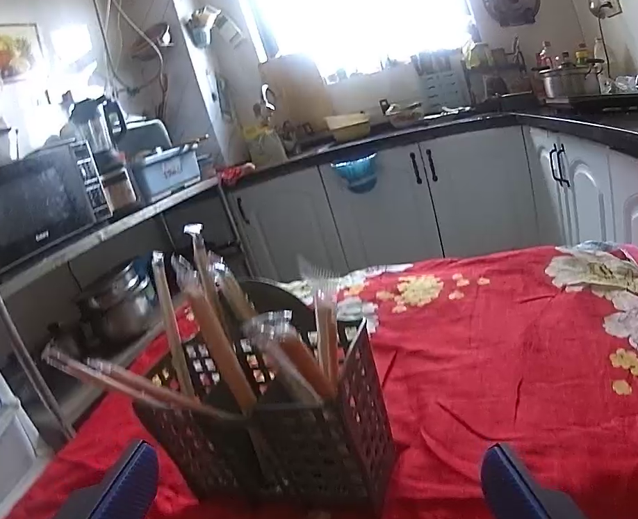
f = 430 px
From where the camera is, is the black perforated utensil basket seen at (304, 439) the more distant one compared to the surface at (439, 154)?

No

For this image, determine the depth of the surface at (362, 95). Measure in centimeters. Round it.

Looks like 210cm.

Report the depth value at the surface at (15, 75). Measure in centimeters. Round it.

Somewhere near 123cm.

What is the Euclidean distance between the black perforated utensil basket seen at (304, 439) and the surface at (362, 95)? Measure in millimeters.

Somewhere around 2103mm.

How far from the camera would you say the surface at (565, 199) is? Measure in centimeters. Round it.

Close to 112cm.

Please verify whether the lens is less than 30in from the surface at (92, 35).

No

